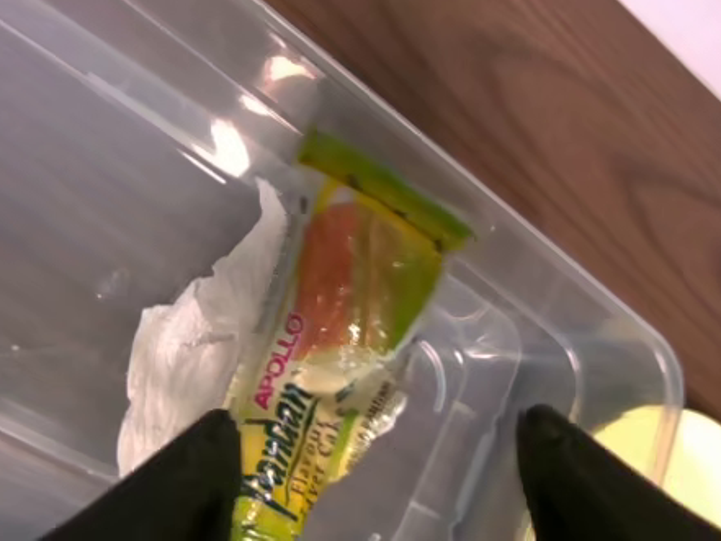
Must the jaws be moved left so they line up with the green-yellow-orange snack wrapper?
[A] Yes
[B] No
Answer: [A]
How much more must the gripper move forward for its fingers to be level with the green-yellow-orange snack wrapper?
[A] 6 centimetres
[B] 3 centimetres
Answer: [A]
